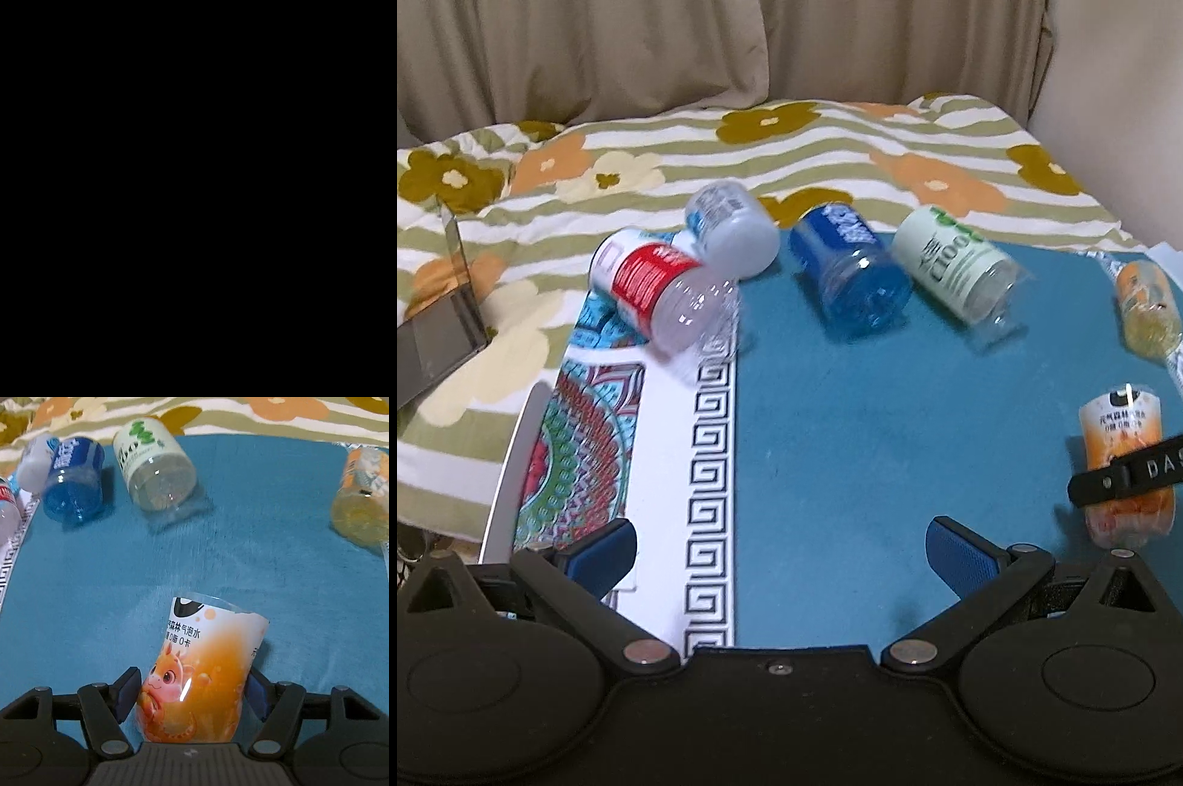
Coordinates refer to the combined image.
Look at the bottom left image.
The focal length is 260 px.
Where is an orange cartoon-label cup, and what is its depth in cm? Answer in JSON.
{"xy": [199, 671], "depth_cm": 10.8}
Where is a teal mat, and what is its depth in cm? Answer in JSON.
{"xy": [115, 591], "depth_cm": 21.5}
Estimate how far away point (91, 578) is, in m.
0.22
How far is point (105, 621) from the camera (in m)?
0.21
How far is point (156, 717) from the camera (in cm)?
10.9
